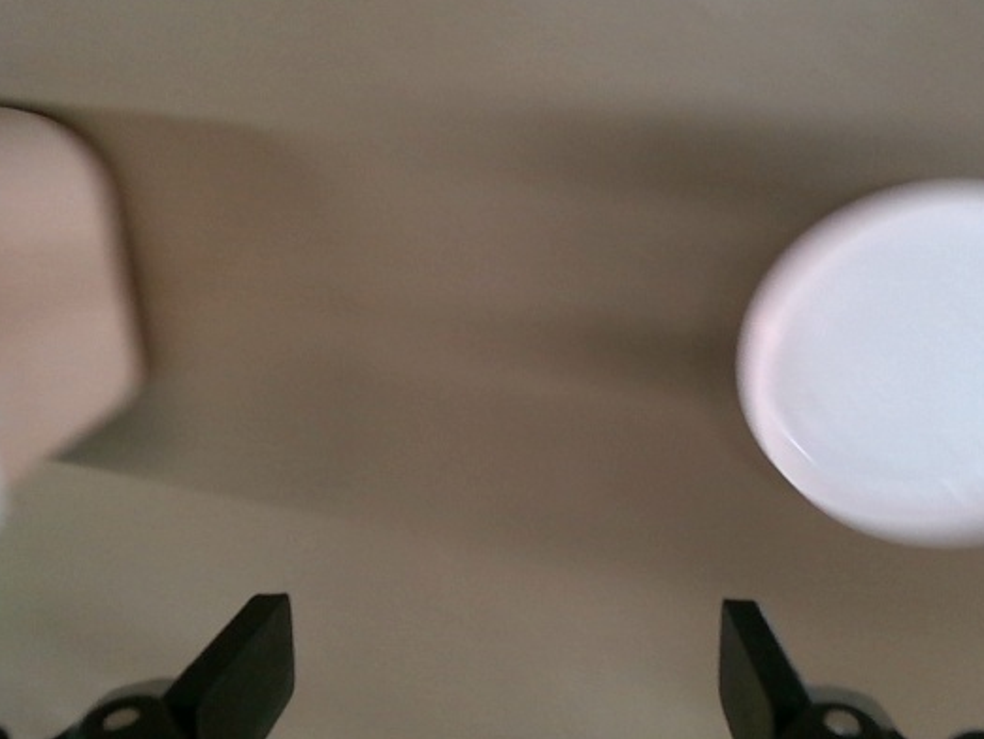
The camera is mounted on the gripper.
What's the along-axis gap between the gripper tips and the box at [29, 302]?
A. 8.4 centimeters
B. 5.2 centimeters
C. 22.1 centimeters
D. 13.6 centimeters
C.
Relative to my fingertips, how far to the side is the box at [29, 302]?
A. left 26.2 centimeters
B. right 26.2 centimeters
A.
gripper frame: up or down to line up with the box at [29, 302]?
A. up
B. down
A.
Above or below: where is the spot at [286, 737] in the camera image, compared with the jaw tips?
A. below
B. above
A.
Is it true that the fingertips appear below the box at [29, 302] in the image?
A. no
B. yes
B.
